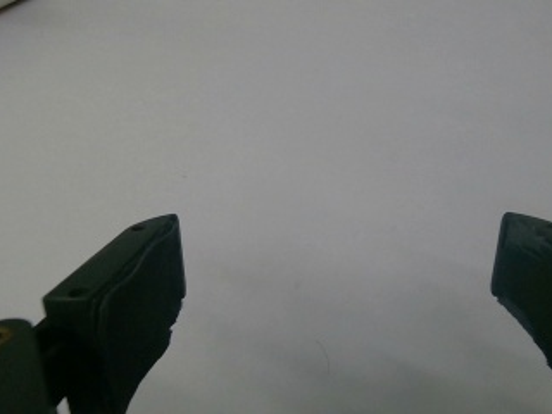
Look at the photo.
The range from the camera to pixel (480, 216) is 5.9 inches.
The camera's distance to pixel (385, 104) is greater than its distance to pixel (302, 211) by 1.7 inches.
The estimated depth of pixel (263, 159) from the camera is 7.4 inches.
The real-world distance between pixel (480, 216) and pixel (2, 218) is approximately 8.4 inches.
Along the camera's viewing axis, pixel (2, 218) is 7.2 inches out.
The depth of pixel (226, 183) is 7.1 inches.
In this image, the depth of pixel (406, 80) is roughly 8.7 inches.
